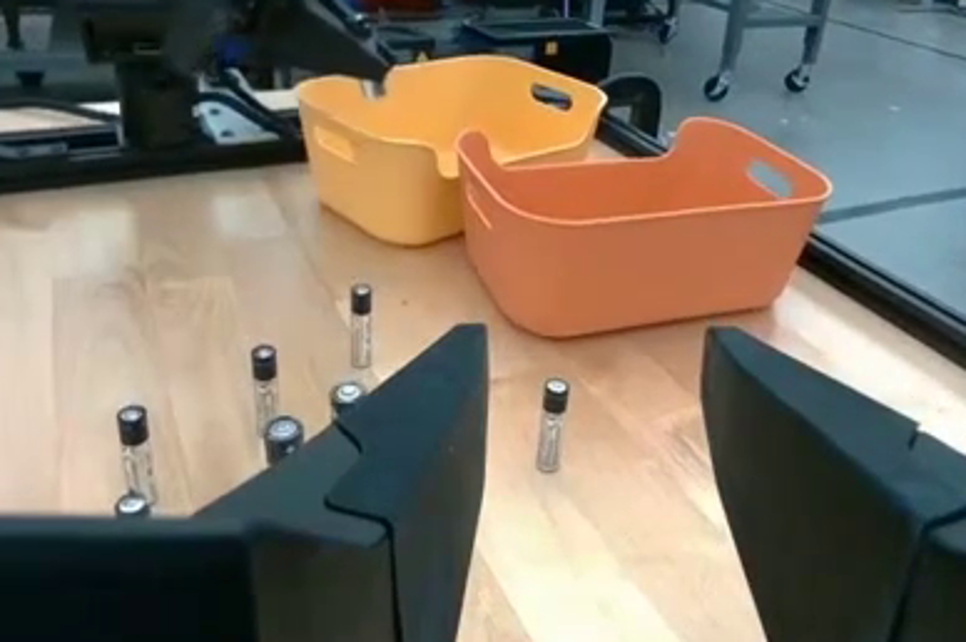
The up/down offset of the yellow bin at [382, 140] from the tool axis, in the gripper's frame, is 75 millimetres down.
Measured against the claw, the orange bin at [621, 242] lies right.
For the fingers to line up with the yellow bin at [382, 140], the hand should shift 96 millimetres left.
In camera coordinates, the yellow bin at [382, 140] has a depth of 483 millimetres.
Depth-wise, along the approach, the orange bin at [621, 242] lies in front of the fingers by 291 millimetres.
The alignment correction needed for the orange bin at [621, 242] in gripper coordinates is 39 millimetres right and 107 millimetres down.
